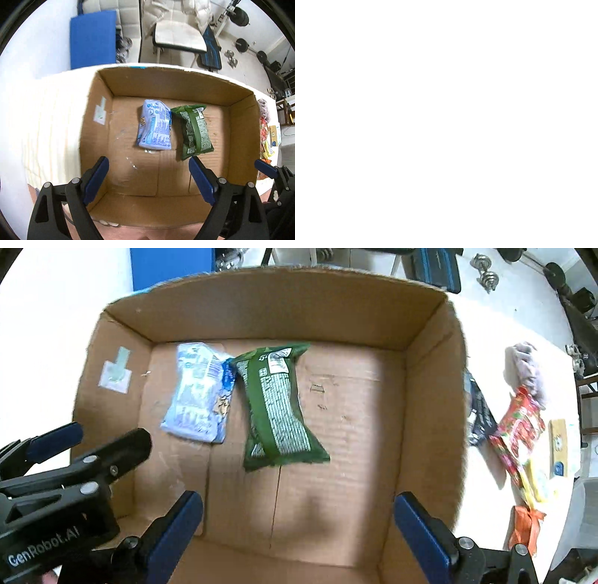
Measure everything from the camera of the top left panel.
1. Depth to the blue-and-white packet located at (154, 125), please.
Somewhere near 0.205 meters.
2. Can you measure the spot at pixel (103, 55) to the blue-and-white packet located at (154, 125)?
The distance is about 0.564 meters.
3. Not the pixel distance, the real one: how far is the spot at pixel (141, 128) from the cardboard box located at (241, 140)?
Close to 0.243 meters.
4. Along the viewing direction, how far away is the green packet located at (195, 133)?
I'd estimate 0.201 meters.
